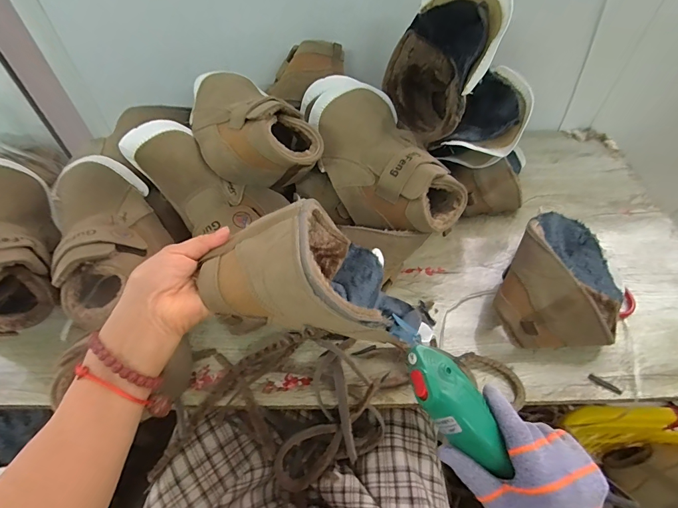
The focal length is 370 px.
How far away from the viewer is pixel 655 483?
2.303ft

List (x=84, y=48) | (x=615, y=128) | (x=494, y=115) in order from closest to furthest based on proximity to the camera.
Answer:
(x=494, y=115) → (x=84, y=48) → (x=615, y=128)

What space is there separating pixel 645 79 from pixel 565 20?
0.621 m

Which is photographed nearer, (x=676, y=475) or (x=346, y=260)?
(x=346, y=260)

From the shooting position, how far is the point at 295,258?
28.5 centimetres

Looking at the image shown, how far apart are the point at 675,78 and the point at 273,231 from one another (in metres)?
1.334

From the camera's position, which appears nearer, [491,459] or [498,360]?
[491,459]

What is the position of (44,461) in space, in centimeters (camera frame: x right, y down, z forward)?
(-21.5, 15.1, 27.1)

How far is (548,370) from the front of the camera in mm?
525

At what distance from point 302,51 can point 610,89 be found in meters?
0.669

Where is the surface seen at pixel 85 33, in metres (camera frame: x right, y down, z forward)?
(-0.522, -0.454, 0.768)

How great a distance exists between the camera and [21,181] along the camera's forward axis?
56.3 cm

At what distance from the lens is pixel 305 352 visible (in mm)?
540

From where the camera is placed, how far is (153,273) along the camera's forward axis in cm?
31.2

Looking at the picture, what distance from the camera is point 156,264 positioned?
1.047ft

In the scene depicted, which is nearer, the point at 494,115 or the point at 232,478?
the point at 232,478

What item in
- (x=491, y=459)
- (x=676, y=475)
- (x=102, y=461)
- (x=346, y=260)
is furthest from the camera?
(x=676, y=475)

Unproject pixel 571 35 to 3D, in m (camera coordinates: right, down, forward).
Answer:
(0.458, -0.430, 0.734)

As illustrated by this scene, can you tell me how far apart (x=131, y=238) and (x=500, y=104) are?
585 mm

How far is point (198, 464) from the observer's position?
0.468 metres

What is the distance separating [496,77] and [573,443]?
20.67 inches

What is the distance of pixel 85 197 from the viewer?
0.543 m

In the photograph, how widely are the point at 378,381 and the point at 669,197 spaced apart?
116.9cm
